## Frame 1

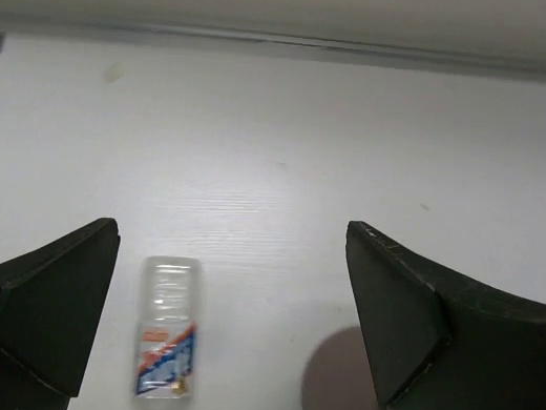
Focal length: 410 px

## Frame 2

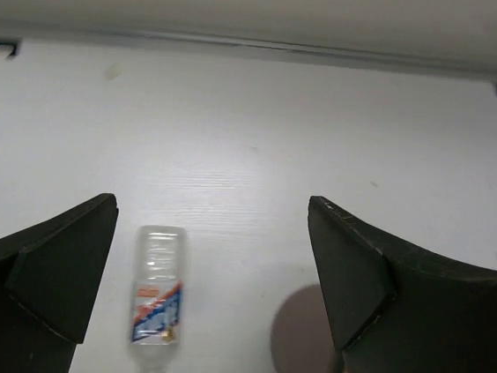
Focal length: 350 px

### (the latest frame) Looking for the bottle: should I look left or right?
left

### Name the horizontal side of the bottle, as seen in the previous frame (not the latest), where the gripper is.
right

